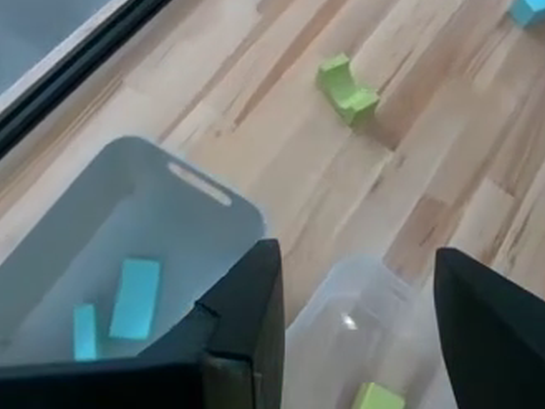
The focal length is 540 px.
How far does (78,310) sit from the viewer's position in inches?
16.42

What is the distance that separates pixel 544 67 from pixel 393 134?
206 millimetres

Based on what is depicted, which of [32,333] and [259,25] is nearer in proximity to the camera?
[32,333]

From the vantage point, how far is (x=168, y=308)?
44.8cm

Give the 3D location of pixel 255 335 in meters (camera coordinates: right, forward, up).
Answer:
(-0.002, 0.067, -0.016)

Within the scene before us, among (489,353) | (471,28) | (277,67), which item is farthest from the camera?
(471,28)

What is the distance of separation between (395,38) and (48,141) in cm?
35.5

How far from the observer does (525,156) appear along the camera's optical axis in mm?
521

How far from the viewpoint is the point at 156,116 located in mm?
510

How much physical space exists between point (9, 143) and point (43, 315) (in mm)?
154

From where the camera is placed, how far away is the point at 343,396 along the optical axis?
17.14 inches

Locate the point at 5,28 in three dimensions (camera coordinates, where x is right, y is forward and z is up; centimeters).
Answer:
(-72.1, 153.4, 48.1)

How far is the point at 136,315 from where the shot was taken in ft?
1.42

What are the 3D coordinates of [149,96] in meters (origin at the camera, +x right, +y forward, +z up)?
(-0.113, 0.517, 0.101)

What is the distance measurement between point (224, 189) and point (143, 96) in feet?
0.54

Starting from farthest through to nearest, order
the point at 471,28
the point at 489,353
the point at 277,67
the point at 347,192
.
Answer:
1. the point at 471,28
2. the point at 277,67
3. the point at 347,192
4. the point at 489,353

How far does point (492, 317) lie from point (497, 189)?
47.4 centimetres

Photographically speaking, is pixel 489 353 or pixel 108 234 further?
pixel 108 234

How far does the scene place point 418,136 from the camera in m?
0.52

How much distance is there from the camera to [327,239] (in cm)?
48.0

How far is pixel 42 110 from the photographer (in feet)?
1.64

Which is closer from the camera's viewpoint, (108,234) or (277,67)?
(108,234)

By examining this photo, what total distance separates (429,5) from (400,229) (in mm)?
271
